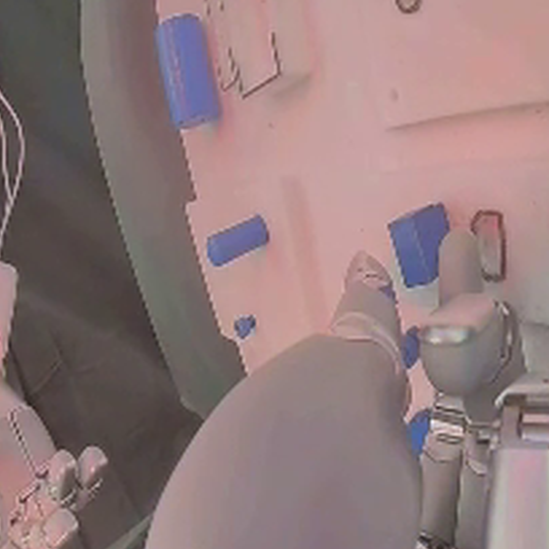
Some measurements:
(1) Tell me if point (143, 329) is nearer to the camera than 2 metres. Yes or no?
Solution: Yes
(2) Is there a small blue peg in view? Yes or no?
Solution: Yes
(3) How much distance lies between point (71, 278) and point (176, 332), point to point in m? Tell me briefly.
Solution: Somewhere around 0.668 metres.
